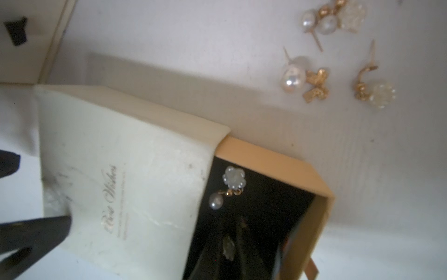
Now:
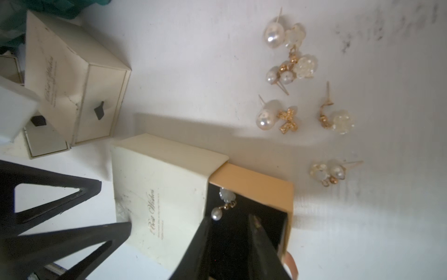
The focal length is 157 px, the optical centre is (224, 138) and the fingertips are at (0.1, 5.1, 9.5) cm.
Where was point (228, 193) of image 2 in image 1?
[236, 178]
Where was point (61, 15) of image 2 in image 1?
out of view
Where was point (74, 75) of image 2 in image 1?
out of view
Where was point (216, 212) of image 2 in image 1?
[216, 199]
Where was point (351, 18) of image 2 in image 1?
out of view
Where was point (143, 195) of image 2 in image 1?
[96, 175]
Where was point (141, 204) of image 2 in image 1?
[92, 189]
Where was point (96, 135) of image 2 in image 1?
[12, 78]
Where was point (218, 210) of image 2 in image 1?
[218, 196]
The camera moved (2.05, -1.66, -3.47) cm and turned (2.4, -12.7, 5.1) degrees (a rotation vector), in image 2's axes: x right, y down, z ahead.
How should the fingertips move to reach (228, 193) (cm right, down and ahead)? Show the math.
Match in image 1: (236, 178)
Lens distortion: small
With the camera's turn undone = (236, 178) rotated by (-2.4, 12.7, -5.1) degrees = (277, 184)
Parallax in x = 277 - 228 = 49 px
Pixels from centre = 277 - 224 = 53 px
Depth = (focal length * move right - pixels from centre * move ahead) / parallax = (157 * 2.05 - 53 * (-3.47)) / 49 = (321.85 - (-183.91)) / 49 = 505.76 / 49 = 10.3 cm
Right of the camera ~ 0.3 cm
Down from the camera ~ 3.4 cm
From the fingertips = (right, down, depth) - fingertips = (0.3, 3.4, 10.3) - (0.1, 5.1, 9.5) = (0.2, -1.7, 0.8) cm
Between the fingers? maybe
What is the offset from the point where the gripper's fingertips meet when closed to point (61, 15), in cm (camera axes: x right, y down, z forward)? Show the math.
Match in image 1: out of view, so can't triangulate
Estimated depth ~ 14.4 cm
Right of the camera ~ -15.1 cm
Down from the camera ~ -10.5 cm
From the fingertips = (right, down, depth) - fingertips = (-15.1, -10.5, 14.4) - (0.1, 5.1, 9.5) = (-15.2, -15.6, 4.9) cm
Between the fingers? no
